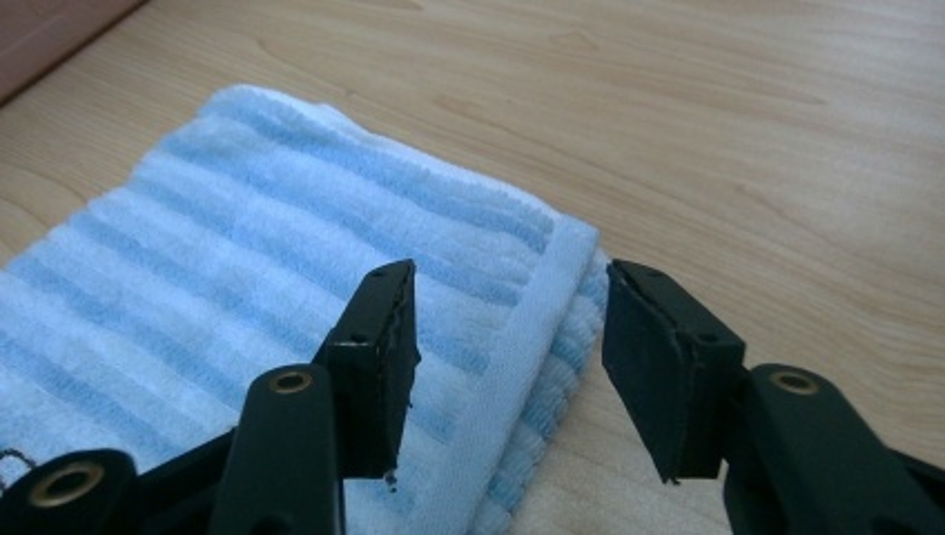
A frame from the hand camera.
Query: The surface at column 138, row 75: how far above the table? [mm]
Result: Its height is 0 mm.
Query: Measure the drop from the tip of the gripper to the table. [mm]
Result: I'd estimate 32 mm.
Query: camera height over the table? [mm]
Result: It's 132 mm up.
